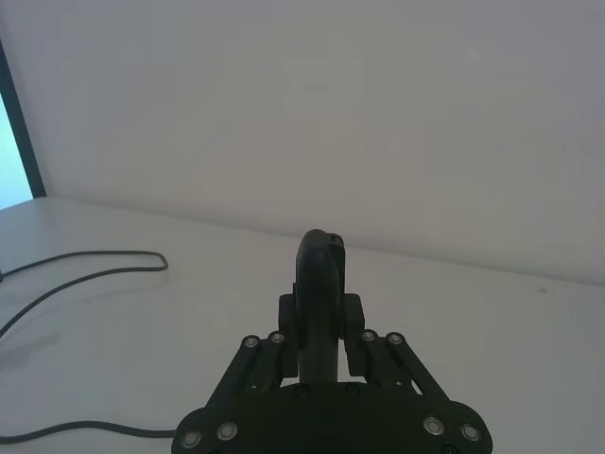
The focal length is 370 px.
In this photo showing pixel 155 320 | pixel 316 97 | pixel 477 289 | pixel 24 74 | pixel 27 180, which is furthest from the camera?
pixel 27 180

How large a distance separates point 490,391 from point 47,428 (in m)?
0.374

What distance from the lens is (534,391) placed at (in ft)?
1.121

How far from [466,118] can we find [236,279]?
1.226ft

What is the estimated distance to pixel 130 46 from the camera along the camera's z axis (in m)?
0.585

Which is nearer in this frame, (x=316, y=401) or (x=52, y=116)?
(x=316, y=401)

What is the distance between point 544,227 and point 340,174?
301 millimetres

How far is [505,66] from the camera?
45.7cm

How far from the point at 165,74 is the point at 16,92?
1.084 feet

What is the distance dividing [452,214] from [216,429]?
522mm

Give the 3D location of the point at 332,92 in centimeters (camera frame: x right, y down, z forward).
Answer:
(4.0, -19.2, 52.8)

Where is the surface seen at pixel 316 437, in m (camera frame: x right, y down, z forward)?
(0.003, 0.055, 0.096)

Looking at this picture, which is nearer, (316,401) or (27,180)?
(316,401)

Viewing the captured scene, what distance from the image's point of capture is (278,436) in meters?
0.096

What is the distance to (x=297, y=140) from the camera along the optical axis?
57.4 cm

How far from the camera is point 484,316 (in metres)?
0.439

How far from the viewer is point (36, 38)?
0.627 m

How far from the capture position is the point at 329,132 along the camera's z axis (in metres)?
0.555

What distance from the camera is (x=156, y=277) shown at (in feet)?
1.607

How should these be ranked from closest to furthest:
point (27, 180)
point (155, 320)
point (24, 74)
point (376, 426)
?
point (376, 426) < point (155, 320) < point (24, 74) < point (27, 180)

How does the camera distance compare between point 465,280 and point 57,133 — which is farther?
point 57,133

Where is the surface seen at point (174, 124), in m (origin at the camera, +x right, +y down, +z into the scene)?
(-0.219, -0.173, 0.623)

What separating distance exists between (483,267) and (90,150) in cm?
72.4
